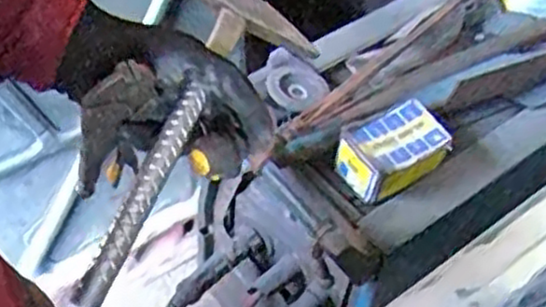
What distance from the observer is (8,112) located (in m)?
1.215

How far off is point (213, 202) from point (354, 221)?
1.288 feet

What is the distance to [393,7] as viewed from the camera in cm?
121.8

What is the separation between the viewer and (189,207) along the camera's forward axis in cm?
159.4

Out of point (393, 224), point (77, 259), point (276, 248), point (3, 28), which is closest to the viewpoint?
point (3, 28)

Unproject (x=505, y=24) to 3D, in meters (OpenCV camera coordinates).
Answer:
(0.342, -0.190, 1.140)

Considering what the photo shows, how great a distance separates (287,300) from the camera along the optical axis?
123.3cm

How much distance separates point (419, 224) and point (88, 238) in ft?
2.408

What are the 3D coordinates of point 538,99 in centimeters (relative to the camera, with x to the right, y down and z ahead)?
(36.3, -7.4, 106.2)

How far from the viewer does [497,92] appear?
1064 mm

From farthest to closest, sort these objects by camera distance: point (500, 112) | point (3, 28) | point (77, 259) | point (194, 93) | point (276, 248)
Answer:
point (77, 259), point (276, 248), point (500, 112), point (194, 93), point (3, 28)

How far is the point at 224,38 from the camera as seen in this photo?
0.630 meters

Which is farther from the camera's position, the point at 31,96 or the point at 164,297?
the point at 164,297

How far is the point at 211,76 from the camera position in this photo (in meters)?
0.561

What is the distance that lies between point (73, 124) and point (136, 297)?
43.9 centimetres

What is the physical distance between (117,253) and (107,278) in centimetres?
1.9

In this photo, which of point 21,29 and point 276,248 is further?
point 276,248

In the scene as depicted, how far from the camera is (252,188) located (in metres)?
1.184

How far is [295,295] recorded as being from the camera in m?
1.224

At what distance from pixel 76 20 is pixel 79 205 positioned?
0.899 meters

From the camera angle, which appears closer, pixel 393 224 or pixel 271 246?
pixel 393 224

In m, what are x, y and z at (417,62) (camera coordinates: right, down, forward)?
(0.207, -0.131, 1.095)

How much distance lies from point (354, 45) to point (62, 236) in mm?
667
